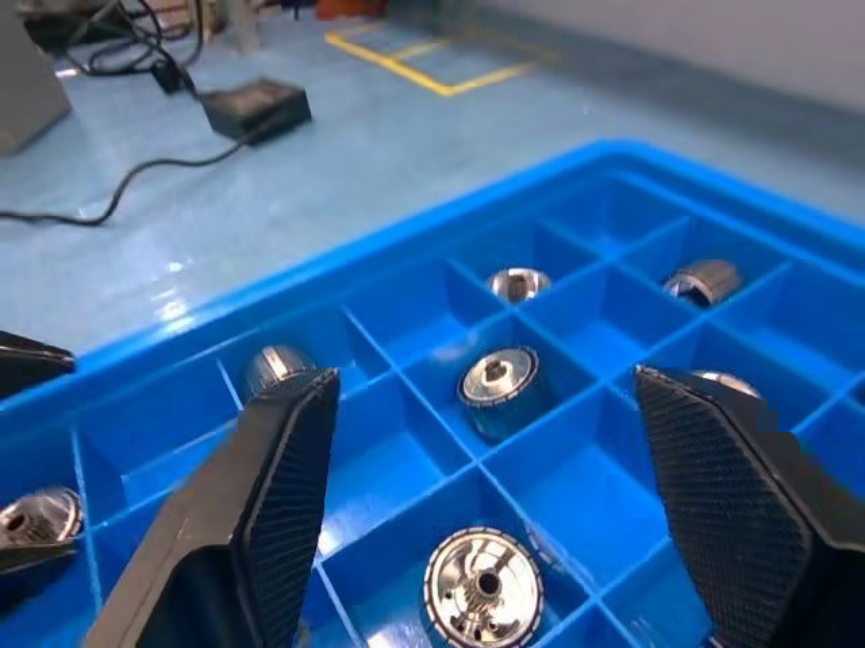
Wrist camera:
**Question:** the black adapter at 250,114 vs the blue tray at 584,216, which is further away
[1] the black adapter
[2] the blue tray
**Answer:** 1

